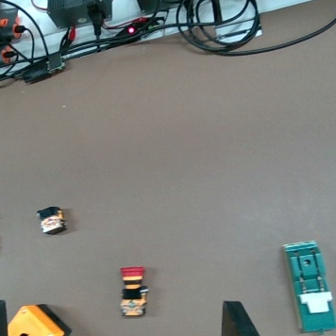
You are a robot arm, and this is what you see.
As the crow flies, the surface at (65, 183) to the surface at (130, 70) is 24.8 cm.
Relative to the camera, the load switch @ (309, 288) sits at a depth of 50.6 cm.
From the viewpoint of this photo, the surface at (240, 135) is 62.7 cm away.
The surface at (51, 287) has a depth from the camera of 61.2 cm.
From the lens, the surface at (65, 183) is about 66.5 cm away.
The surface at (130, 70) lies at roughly 70.6 cm from the camera.
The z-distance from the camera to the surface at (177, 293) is 57.0 cm.
